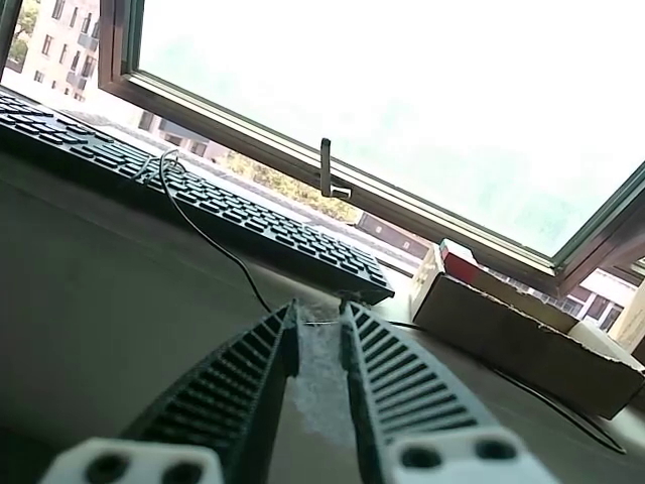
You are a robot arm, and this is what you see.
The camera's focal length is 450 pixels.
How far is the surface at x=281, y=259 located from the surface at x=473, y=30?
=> 17.2 inches
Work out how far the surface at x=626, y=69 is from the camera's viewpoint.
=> 23.3 inches
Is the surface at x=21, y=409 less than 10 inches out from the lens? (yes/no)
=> no
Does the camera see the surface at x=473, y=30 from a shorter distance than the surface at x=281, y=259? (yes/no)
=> no
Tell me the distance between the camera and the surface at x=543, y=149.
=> 26.9 inches
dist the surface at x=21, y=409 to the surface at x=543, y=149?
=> 29.0 inches
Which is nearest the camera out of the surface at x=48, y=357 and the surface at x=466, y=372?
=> the surface at x=466, y=372
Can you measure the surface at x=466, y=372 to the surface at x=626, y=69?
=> 19.0 inches
